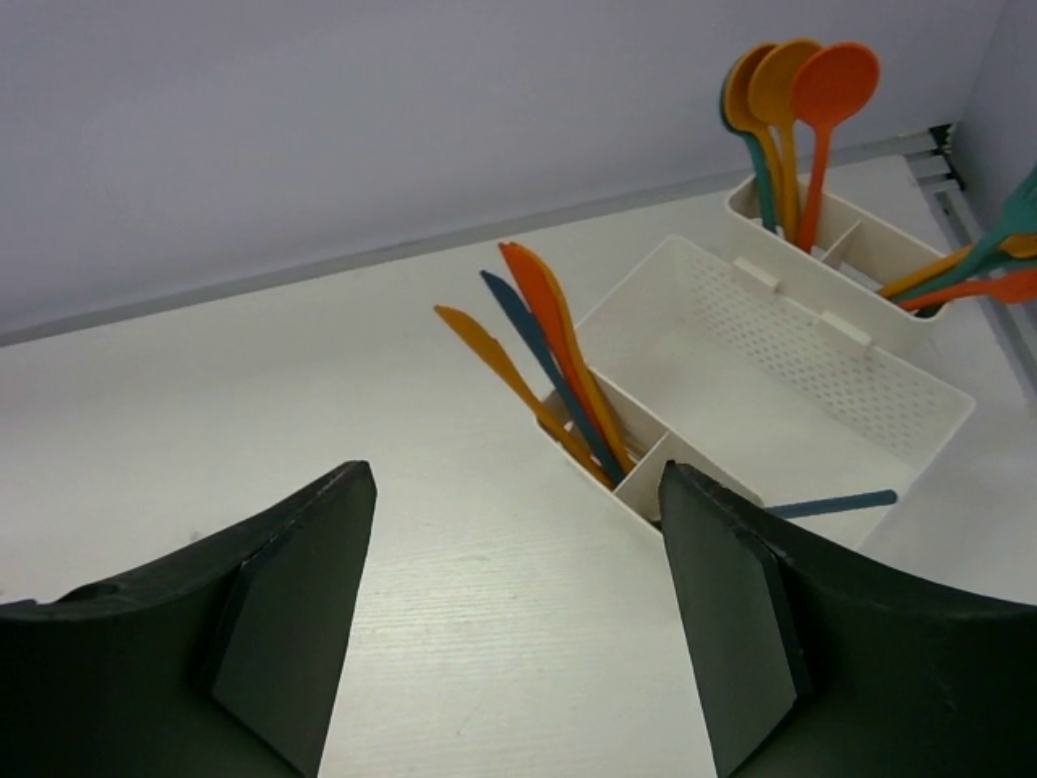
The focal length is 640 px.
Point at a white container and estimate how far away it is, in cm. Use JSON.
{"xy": [859, 242], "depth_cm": 35.7}
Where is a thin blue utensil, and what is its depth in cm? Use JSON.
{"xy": [509, 300], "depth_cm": 31.0}
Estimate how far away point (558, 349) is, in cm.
33.0
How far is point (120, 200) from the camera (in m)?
0.590
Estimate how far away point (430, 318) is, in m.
0.569
